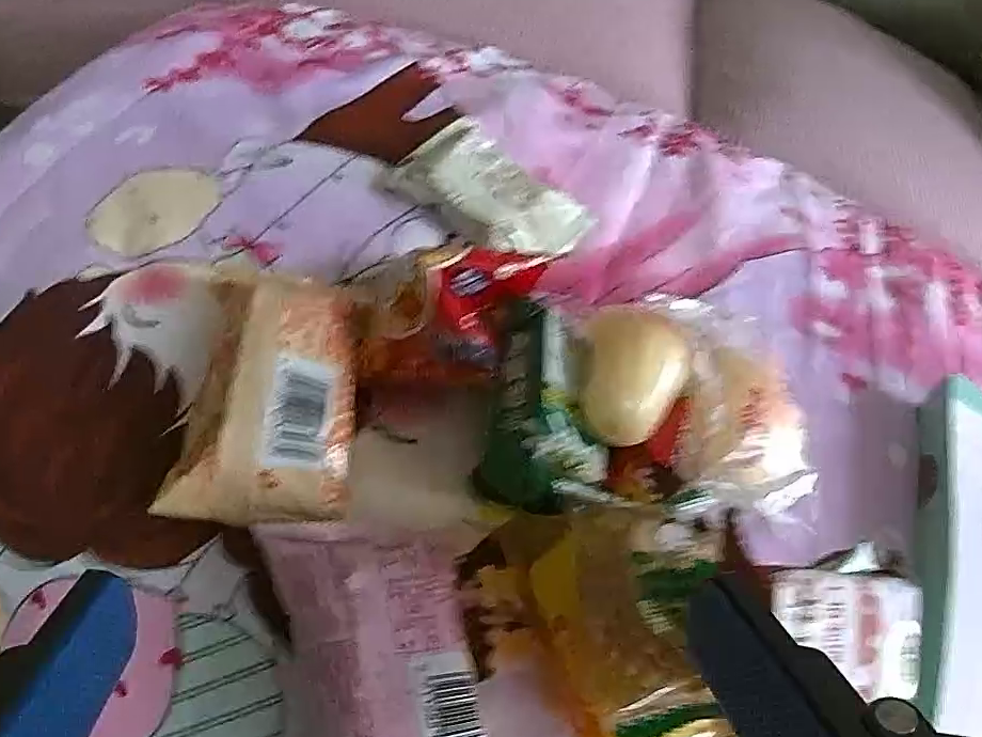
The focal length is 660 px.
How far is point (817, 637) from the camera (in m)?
0.13
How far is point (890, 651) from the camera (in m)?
0.13
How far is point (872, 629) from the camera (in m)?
0.13
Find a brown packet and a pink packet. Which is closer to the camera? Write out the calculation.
Brown packet: at (271, 423), depth ~ 20.9 cm
Pink packet: at (371, 601), depth ~ 17.5 cm
Compare the depths: 17.5 < 20.9
Closer: pink packet
